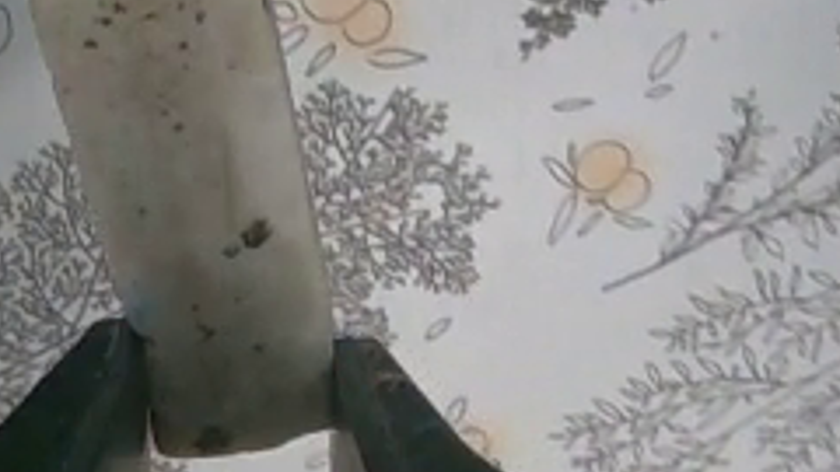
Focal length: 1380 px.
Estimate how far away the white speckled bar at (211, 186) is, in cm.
13.4
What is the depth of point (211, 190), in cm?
13.1
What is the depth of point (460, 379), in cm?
25.4
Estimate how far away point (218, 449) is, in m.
0.147
